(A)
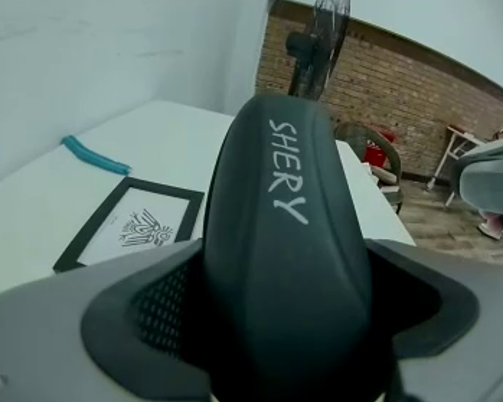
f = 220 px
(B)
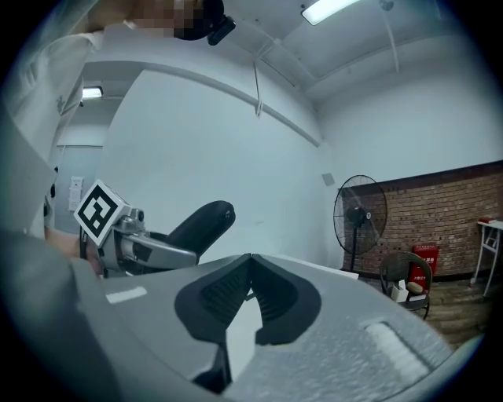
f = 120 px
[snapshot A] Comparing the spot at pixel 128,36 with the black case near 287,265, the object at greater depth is the spot at pixel 128,36.
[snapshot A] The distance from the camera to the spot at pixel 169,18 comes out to 0.456 m.
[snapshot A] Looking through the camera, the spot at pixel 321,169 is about 0.097 m away.
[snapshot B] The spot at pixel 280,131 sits 1.099 m from the camera.
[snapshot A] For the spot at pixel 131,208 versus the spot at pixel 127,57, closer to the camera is the spot at pixel 131,208.
